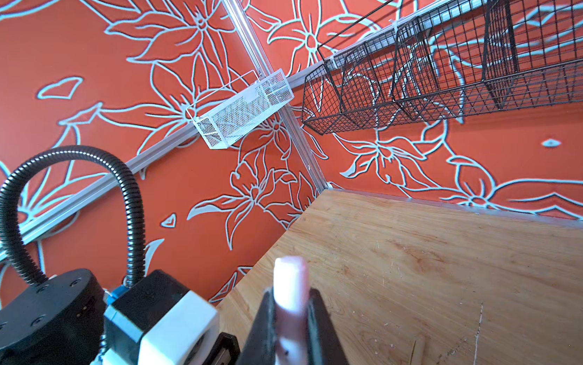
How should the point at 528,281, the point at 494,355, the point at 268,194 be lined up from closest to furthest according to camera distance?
1. the point at 494,355
2. the point at 528,281
3. the point at 268,194

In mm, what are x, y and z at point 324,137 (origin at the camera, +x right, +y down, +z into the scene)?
(110, -143, 785)

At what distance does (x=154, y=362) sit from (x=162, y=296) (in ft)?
0.09

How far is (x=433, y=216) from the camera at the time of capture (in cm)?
55.7

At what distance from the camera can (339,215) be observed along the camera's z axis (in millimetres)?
735

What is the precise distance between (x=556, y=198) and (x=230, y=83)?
0.80 m

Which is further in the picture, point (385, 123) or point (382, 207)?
point (382, 207)

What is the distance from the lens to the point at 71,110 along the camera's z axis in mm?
520

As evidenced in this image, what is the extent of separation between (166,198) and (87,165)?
0.18 m

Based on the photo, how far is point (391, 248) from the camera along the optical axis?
54.7 cm

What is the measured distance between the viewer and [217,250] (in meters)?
0.73

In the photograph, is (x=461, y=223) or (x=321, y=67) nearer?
(x=461, y=223)

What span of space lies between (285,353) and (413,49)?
0.51m

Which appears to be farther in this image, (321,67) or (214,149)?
(214,149)

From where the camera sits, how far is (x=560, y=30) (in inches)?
11.75

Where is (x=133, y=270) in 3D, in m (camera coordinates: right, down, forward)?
(-0.093, 0.048, 0.141)

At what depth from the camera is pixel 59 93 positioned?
50.6 cm

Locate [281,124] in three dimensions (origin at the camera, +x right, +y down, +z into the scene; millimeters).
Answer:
(-37, -199, 837)

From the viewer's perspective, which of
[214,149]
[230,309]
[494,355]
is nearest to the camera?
[494,355]

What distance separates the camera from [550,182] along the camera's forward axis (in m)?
0.42

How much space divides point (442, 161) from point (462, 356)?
0.35m

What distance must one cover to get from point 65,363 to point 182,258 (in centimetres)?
55.2

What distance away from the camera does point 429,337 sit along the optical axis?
1.261ft
